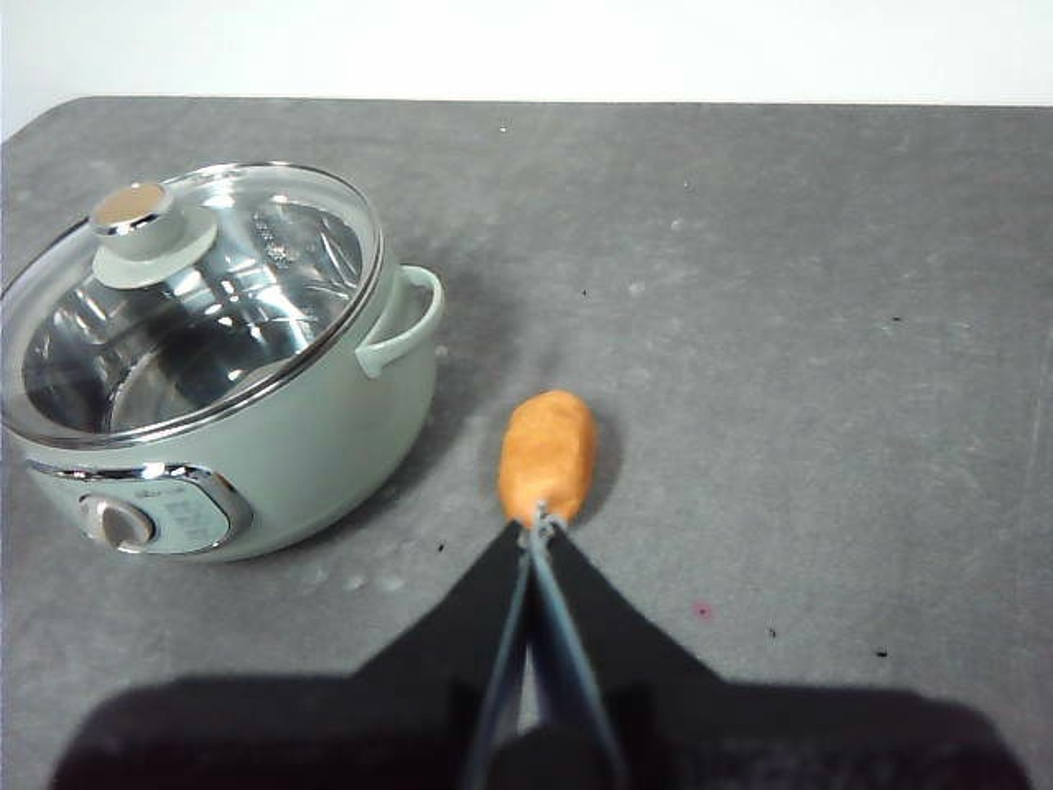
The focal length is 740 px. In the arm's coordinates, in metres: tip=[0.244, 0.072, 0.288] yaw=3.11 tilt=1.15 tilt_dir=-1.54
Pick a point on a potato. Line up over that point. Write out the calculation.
Potato: pixel (547, 456)
Spot straight below the gripper: below the image
Gap right in the image ≈ -0.021 m
Gap up in the image ≈ 0.193 m
Image right, in the arm's axes = (cos(yaw), sin(yaw)) = (cos(3.11), sin(3.11)) = (-1.000, 0.032)
Image up, in the arm's axes = (-sin(yaw), cos(yaw)) = (-0.032, -1.000)
Move = gap right * image right + gap up * image up = -0.021 * (-1.000, 0.032) + 0.193 * (-0.032, -1.000) = (0.015, -0.194) m
New position = tip + move = (0.244, 0.072) + (0.015, -0.194) = (0.259, -0.122) m
Distance to move = sqrt(0.015^2 + (-0.194)^2) = 0.195 m
Lined up already (within 0.02 m)? 0.195 >= 0.02, so no
